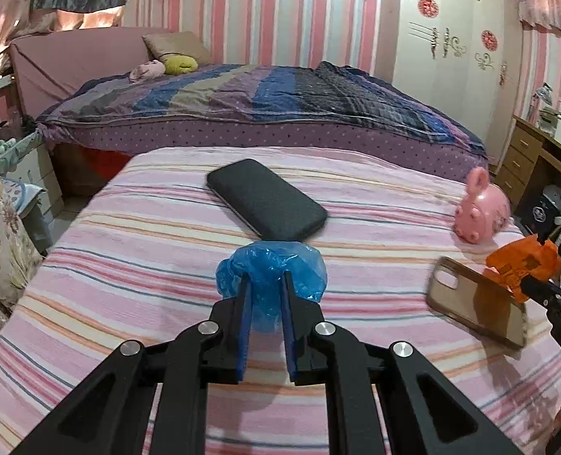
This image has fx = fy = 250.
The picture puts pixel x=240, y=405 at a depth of 134 millimetres.
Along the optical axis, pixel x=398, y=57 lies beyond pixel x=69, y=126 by 841 millimetres.
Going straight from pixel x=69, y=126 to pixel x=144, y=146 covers 426 millimetres.
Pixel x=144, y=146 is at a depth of 807 millimetres.
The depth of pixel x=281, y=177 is 338 millimetres.
